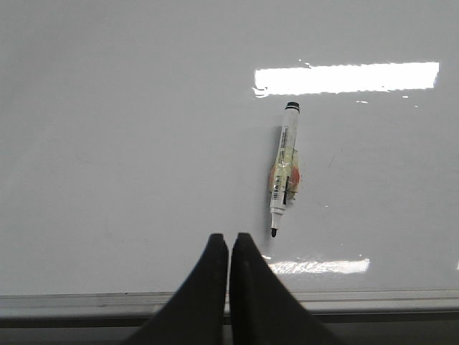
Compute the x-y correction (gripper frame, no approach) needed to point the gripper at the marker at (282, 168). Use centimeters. 5.4 centimeters to the right, 5.6 centimeters down
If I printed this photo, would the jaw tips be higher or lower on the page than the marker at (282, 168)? lower
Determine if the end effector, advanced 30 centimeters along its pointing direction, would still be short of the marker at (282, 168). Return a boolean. false
